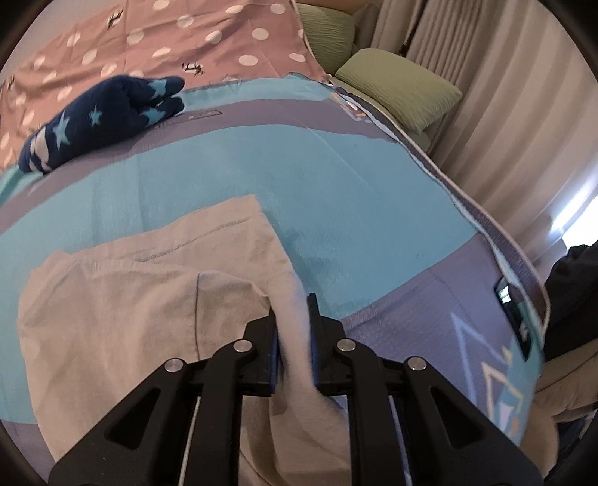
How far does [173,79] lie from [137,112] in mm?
114

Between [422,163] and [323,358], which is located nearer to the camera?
[323,358]

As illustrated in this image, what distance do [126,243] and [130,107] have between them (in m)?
0.209

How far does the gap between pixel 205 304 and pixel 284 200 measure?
0.114 metres

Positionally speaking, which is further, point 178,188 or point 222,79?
point 222,79

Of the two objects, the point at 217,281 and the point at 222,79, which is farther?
the point at 222,79

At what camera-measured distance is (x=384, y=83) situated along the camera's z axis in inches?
27.28

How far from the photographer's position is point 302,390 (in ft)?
0.232

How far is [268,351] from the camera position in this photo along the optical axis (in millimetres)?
76

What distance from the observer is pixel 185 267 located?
0.132 meters

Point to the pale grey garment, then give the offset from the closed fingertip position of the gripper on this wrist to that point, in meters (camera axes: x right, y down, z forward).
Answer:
[123, 292], offset (-0.110, -0.004, -0.016)

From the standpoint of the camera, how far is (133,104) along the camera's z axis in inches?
8.16

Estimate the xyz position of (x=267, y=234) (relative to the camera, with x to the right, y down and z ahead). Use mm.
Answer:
(-20, -6, 158)

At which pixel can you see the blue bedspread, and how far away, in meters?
[336, 194], 0.219 meters

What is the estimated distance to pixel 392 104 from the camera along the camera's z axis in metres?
0.672

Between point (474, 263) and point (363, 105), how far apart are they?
0.518 m

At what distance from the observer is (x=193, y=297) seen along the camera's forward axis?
11.7cm

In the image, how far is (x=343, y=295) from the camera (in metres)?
0.154

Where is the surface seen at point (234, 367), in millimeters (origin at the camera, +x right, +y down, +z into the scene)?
(-20, 40, 65)
